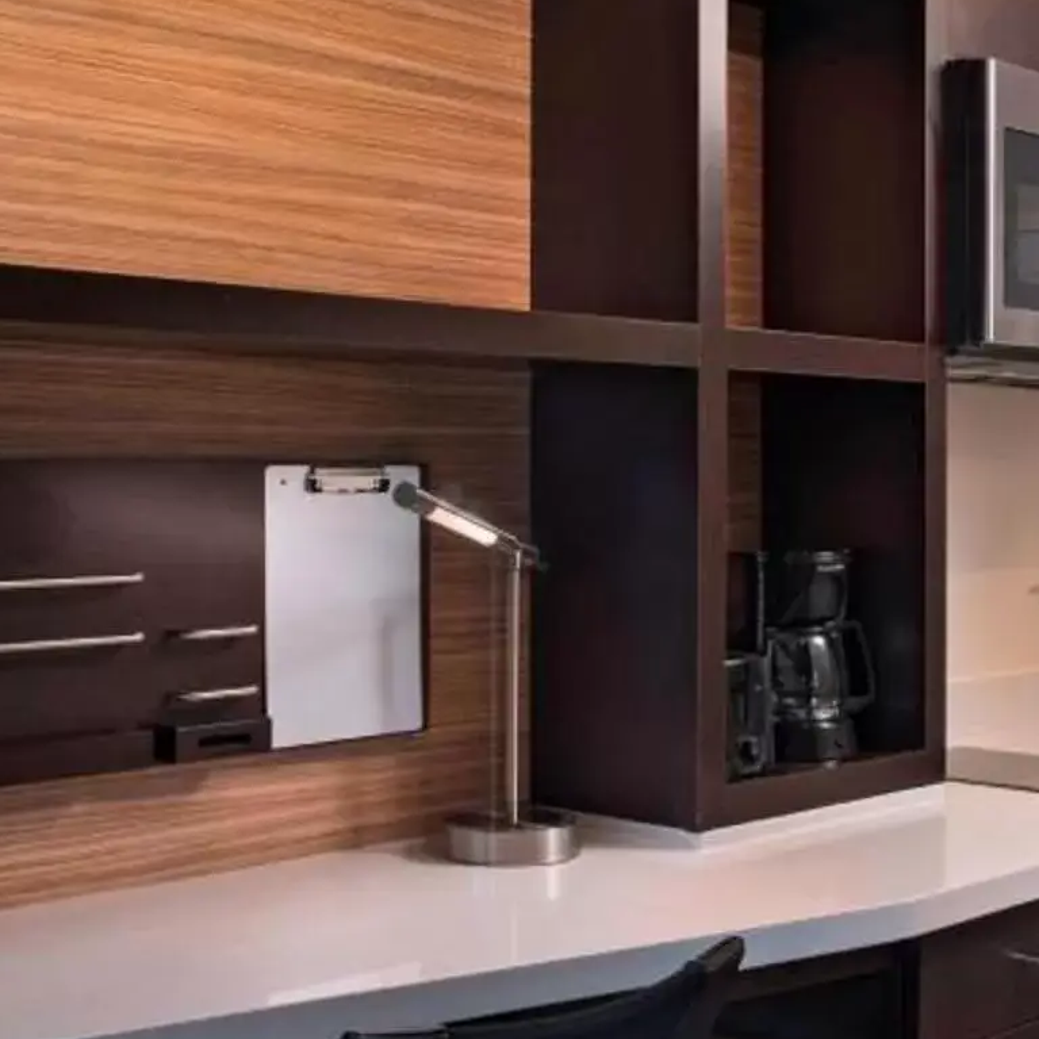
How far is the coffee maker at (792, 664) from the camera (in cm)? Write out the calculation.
Edges: (796, 550), (802, 768)
True size ≈ 30.8 cm
Size in pixels = √((802 - 796)² + (768 - 550)²) = 218 px
Focal length ≈ 1960 px
Depth = focal length · true size / size in pixels = 1960 · 30.8 / 218 = 276.9 cm
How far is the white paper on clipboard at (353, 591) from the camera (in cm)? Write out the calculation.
Edges: (344, 467), (344, 745)
True size ≈ 33.5 cm
Size in pixels = 745 - 467 = 278 px
Depth = focal length · true size / size in pixels = 1960 · 33.5 / 278 = 236.2 cm
